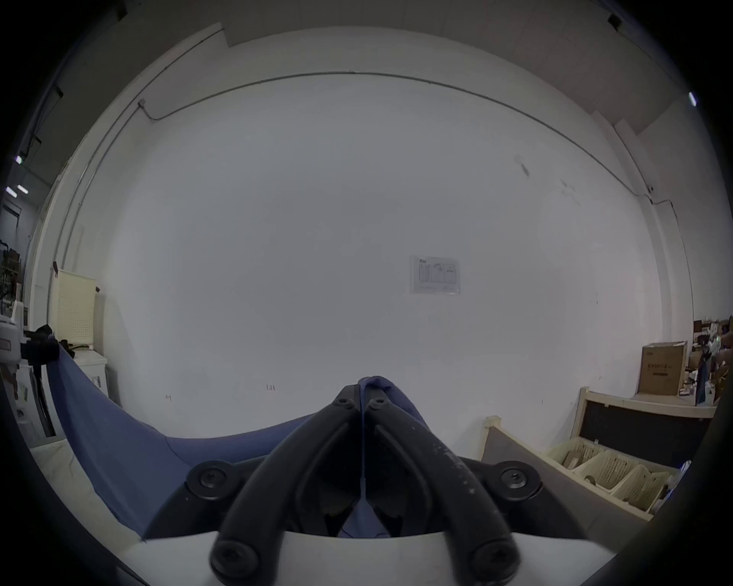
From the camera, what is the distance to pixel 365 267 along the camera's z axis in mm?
879

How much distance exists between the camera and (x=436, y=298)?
2.881ft

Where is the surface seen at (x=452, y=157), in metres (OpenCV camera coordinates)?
(0.480, -0.766, 1.007)

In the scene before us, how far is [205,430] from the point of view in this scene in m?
0.719

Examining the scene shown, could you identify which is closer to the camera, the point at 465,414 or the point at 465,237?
the point at 465,414

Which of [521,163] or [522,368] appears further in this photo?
[521,163]

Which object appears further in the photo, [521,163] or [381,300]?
[521,163]

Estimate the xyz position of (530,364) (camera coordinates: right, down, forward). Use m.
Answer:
(0.827, 0.356, 0.854)

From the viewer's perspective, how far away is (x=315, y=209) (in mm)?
904

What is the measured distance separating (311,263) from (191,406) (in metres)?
0.931

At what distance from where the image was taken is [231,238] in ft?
2.831

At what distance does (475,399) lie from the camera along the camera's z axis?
0.819 m

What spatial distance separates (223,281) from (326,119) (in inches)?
42.36

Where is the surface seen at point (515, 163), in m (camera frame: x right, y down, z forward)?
(0.996, -0.869, 1.052)

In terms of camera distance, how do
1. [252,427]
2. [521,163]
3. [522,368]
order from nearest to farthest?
[252,427] < [522,368] < [521,163]

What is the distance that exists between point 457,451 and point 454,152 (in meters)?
1.564

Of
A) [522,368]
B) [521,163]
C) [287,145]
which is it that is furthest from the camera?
[521,163]

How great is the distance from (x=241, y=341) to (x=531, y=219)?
1636 millimetres

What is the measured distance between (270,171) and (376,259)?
0.721 metres

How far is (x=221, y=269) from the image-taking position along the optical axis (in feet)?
2.752

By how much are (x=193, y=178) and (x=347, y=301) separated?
3.943ft

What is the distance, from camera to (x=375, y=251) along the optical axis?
35.10 inches

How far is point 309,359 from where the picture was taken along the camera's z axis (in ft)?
2.663
